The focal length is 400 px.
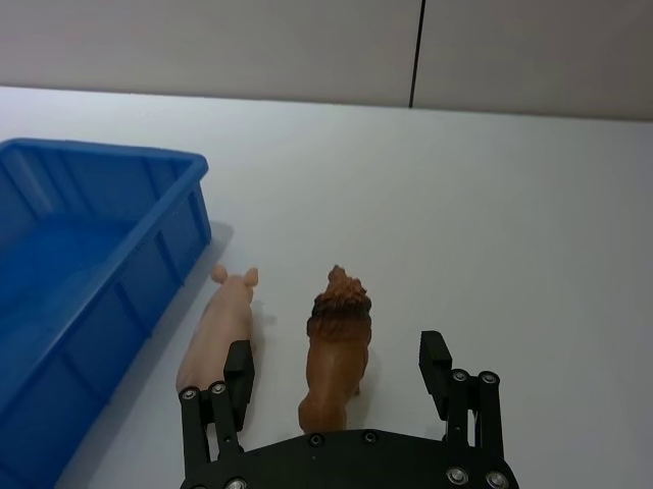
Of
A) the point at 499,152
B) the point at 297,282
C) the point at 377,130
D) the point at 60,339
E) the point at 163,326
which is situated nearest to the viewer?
the point at 60,339

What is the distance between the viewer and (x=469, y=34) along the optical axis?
1.518ft

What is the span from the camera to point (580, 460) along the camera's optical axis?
0.668 ft

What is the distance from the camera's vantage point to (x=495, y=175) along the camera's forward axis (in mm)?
401

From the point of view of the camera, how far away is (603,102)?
1.585 feet

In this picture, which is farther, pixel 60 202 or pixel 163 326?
pixel 60 202

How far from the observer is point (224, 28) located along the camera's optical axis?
504 millimetres

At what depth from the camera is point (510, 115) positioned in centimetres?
50.4

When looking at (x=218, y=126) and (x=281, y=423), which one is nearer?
(x=281, y=423)

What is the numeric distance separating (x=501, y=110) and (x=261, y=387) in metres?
0.463

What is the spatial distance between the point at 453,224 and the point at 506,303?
0.293 feet

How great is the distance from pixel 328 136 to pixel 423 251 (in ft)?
0.704

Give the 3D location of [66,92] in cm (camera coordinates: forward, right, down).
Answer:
(58.8, -38.1, -22.6)

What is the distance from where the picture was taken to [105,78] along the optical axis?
0.578 metres

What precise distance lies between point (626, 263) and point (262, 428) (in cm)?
29.4

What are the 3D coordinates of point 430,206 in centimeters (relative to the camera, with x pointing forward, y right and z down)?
(36.6, 9.6, -3.5)

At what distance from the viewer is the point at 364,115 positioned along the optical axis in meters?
0.511

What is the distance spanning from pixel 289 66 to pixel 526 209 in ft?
1.138

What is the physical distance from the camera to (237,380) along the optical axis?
156mm

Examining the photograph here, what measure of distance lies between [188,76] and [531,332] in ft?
1.729

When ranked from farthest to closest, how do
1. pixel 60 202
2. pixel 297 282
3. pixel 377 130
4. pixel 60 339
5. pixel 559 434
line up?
pixel 377 130
pixel 60 202
pixel 297 282
pixel 559 434
pixel 60 339

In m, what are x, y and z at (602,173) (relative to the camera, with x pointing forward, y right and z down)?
(0.400, 0.279, -0.072)

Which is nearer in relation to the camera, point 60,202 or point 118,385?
point 118,385
